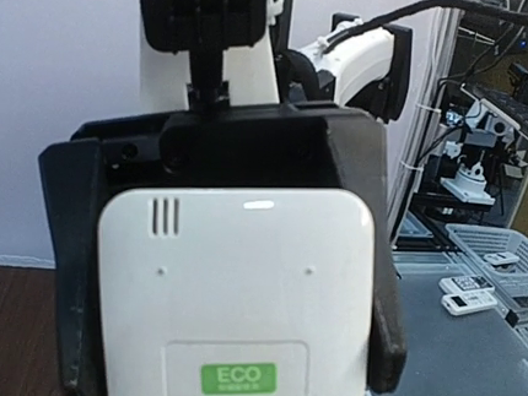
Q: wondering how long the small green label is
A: 14 millimetres.
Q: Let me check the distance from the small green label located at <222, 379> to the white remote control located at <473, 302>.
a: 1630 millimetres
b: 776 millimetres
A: b
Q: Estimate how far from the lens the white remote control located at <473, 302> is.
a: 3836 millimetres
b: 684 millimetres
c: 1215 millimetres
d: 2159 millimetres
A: b
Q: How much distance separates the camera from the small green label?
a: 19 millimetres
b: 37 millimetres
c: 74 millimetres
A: c
